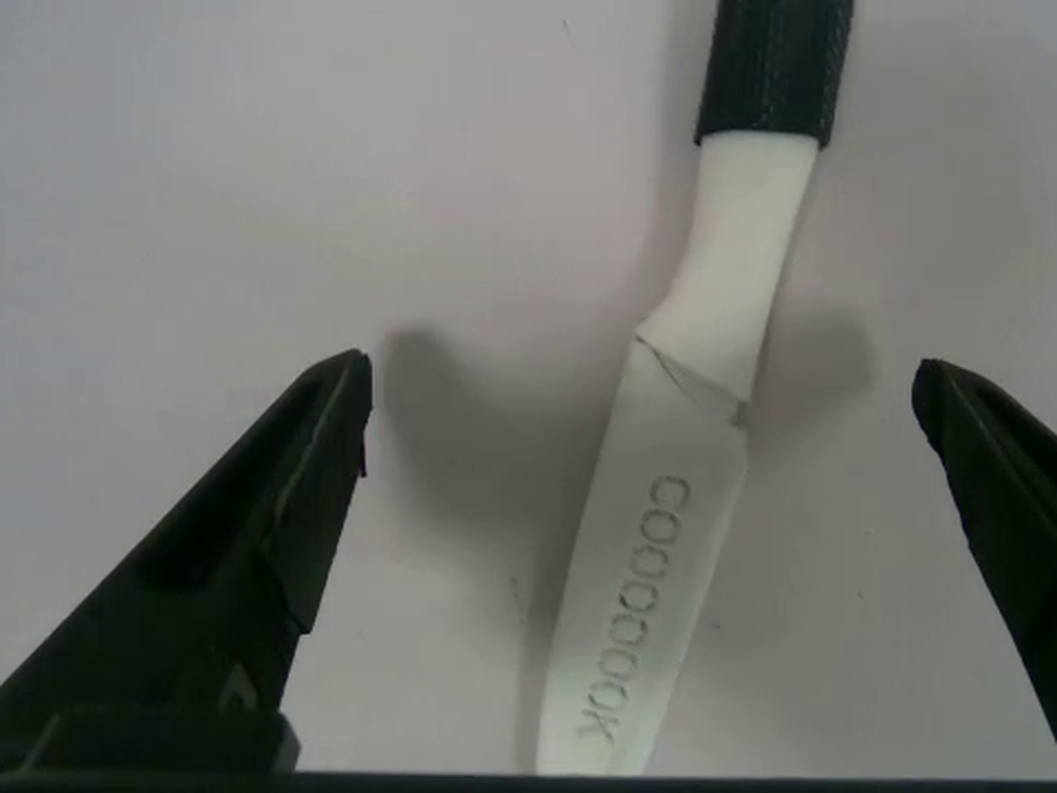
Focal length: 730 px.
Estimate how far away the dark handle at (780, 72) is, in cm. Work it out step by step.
Real size ≈ 2.4 cm
Edge pixels: (709, 60), (837, 82)
Apparent size = √((837 − 709)² + (82 − 60)²) = 130 px
Distance from the camera = focal length × real size ÷ apparent size = 730 × 2.4 ÷ 130 = 13.5 cm
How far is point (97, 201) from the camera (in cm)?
15.9
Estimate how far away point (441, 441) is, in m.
0.17
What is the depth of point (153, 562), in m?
0.08
